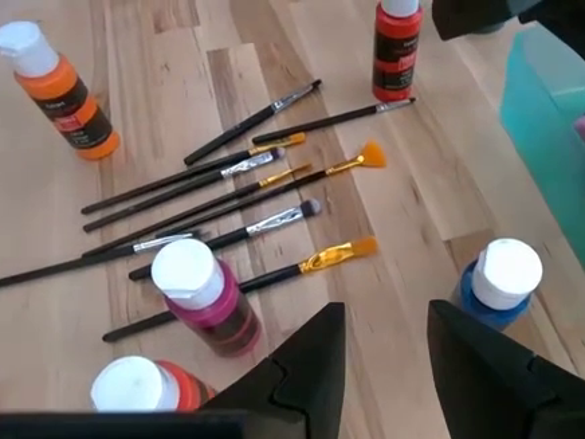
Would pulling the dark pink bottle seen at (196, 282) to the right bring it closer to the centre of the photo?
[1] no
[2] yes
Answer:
[2]
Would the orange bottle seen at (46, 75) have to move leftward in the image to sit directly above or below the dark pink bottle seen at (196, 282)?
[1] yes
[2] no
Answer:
[2]
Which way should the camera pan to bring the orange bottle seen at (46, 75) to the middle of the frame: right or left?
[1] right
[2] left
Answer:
[2]
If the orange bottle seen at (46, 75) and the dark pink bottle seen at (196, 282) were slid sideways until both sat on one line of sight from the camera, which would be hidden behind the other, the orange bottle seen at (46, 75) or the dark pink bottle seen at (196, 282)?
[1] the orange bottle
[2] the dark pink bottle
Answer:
[1]
